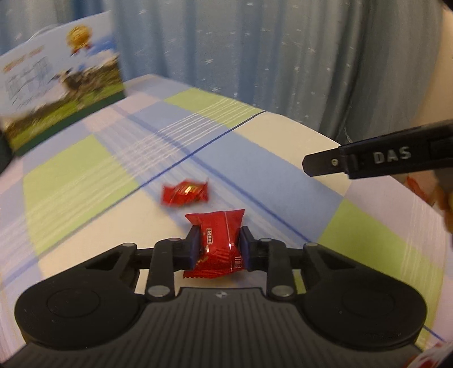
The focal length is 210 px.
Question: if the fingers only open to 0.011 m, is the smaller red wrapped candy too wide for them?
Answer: Yes

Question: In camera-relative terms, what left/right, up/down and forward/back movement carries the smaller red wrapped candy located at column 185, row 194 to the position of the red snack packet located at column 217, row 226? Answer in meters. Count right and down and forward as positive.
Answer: [0.030, 0.019, -0.051]

